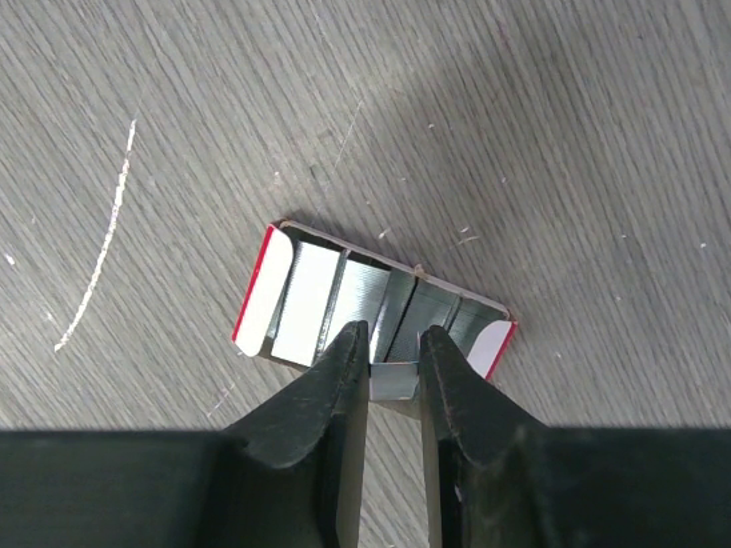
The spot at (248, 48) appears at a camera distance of 5.8 inches.
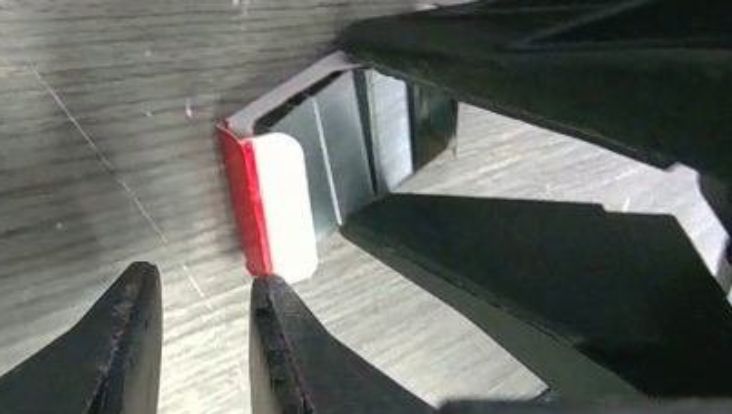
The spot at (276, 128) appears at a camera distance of 6.1 inches.
